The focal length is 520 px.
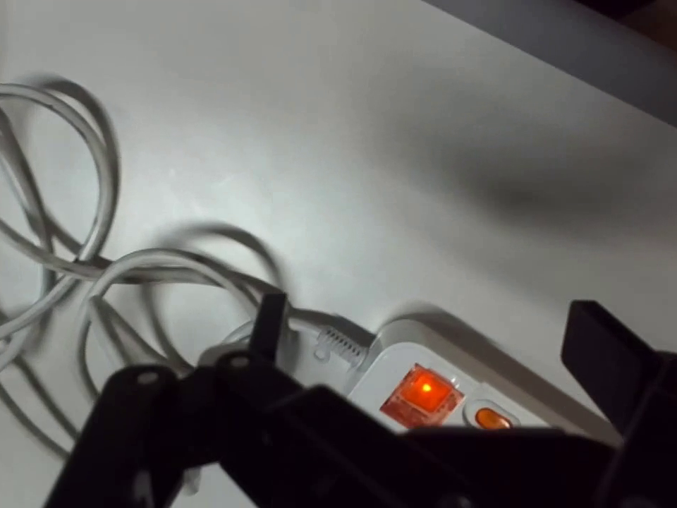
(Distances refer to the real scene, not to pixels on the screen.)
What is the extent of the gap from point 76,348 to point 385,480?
30.1 cm

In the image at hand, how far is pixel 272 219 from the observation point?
0.31 metres

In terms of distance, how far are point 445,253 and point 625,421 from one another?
180mm

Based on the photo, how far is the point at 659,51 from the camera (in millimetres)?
275

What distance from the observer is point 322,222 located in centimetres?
31.1

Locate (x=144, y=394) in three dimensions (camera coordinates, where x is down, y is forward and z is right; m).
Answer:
(0.028, 0.101, -0.038)

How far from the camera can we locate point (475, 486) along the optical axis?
2.90 inches

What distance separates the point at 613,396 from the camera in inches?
5.32

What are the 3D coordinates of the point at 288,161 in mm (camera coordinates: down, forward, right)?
(-54, 304, -30)

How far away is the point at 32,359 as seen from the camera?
353 millimetres

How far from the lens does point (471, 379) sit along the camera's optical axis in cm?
28.4

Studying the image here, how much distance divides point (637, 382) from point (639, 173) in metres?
0.20

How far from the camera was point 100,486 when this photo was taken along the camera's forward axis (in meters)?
0.08

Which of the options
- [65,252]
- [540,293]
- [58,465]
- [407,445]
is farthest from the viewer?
[58,465]

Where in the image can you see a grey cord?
[65, 265]

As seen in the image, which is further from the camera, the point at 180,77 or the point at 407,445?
the point at 180,77

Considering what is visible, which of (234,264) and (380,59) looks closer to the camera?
(380,59)

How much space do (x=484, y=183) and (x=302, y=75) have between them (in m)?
0.12
